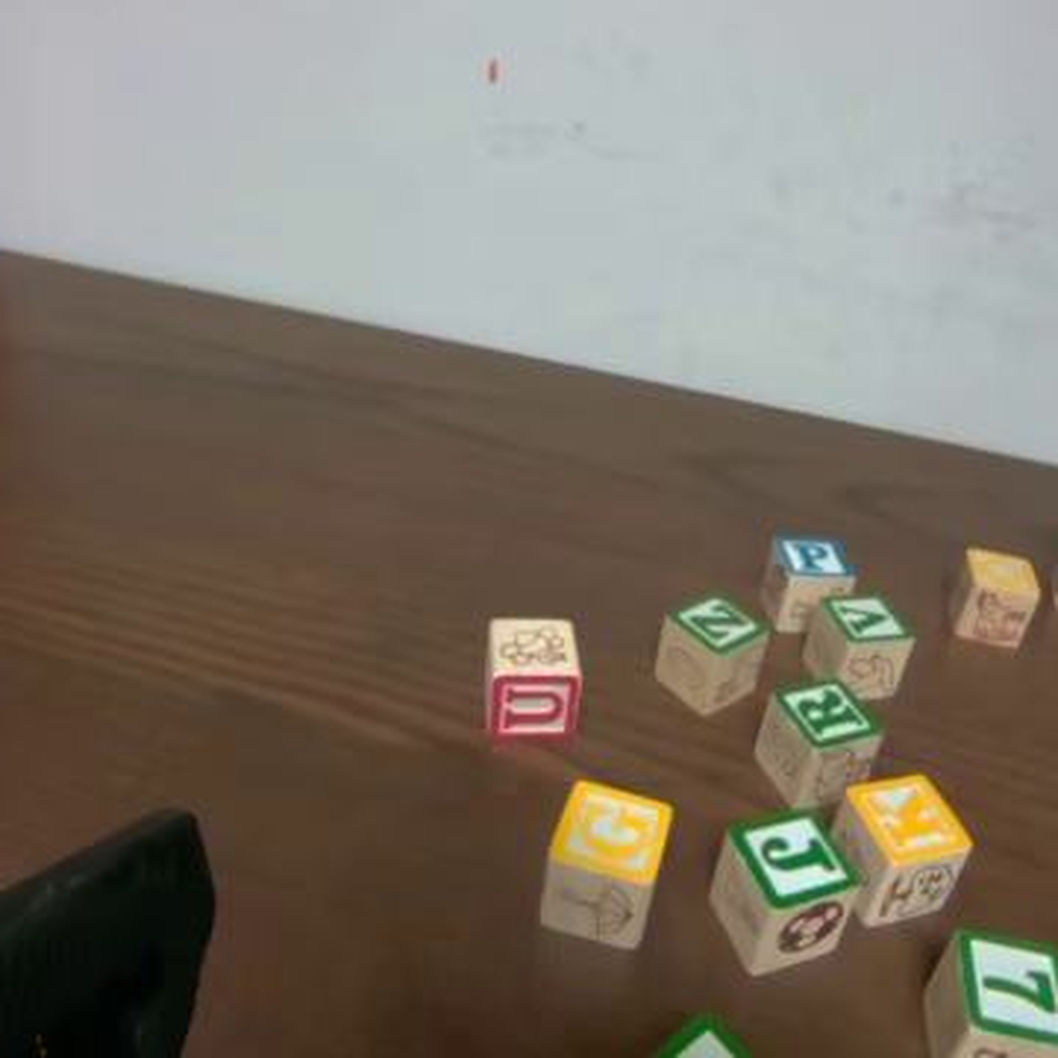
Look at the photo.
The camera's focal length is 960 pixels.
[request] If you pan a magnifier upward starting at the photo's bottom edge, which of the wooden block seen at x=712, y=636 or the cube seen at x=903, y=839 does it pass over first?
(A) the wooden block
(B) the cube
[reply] (B) the cube
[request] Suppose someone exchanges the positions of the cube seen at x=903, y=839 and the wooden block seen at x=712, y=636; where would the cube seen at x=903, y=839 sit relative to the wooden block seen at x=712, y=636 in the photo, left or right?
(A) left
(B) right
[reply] (A) left
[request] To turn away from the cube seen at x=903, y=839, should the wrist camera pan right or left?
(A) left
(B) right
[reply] (A) left
